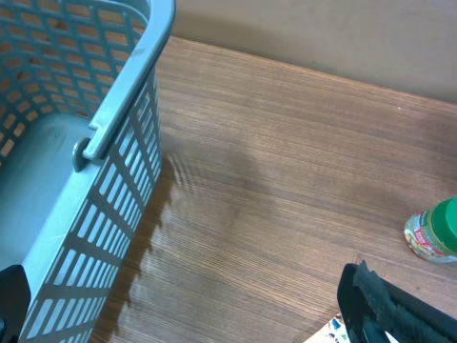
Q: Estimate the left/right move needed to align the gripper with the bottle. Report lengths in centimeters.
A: Right by 28.5 centimeters
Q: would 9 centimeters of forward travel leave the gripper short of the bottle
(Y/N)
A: Y
